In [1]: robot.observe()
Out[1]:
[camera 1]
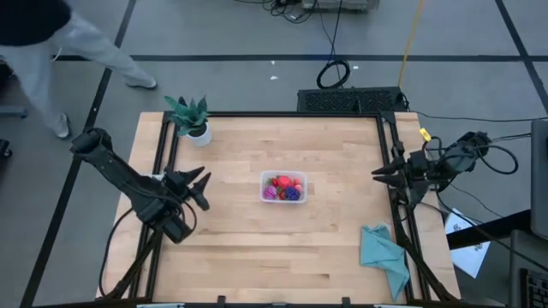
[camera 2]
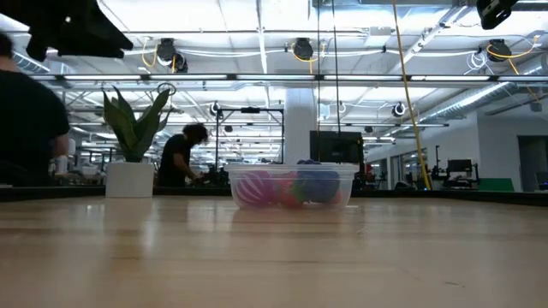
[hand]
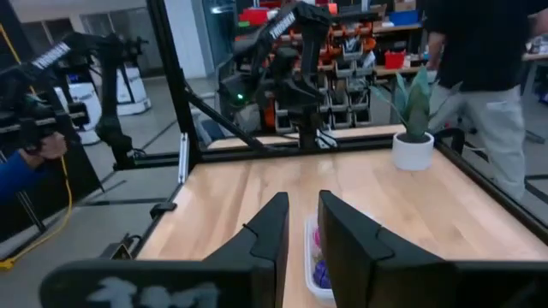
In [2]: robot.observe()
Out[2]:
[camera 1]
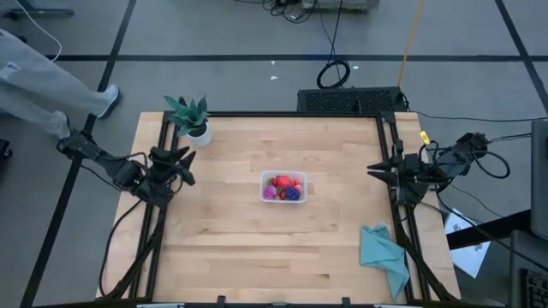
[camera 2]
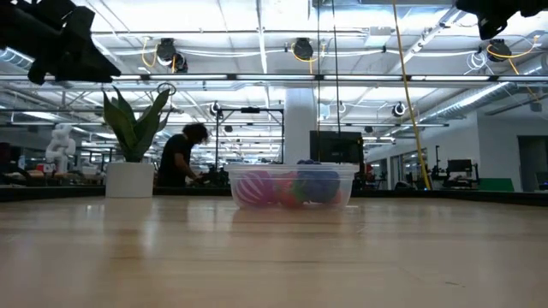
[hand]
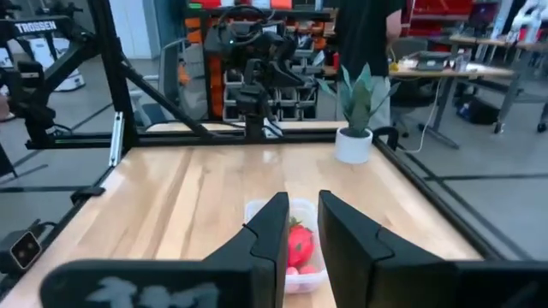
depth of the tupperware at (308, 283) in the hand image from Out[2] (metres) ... 0.36
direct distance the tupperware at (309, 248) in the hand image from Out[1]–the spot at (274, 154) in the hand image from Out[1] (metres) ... 0.45
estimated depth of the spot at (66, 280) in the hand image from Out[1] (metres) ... 0.03
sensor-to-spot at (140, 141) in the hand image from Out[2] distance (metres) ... 0.81
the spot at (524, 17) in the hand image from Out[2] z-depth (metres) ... 2.89
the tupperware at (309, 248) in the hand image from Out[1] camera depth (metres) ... 0.44
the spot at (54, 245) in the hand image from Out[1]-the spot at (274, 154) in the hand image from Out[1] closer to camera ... spot at (274, 154) in the hand image from Out[1]
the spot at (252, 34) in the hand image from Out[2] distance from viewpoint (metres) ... 0.64
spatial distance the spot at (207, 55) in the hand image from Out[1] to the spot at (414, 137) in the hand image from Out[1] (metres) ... 5.26
